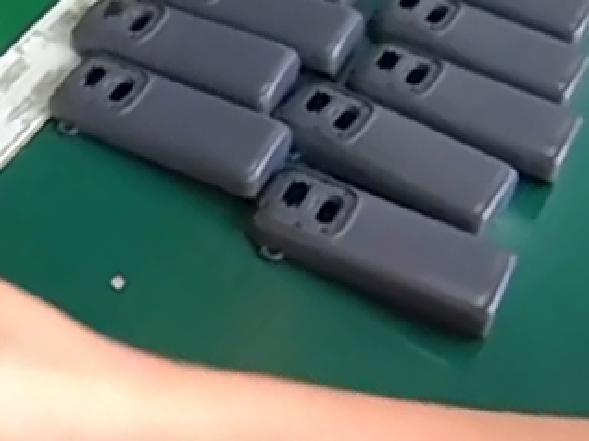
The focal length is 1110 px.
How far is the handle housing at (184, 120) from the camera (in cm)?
49.4
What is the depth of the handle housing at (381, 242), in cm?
45.7
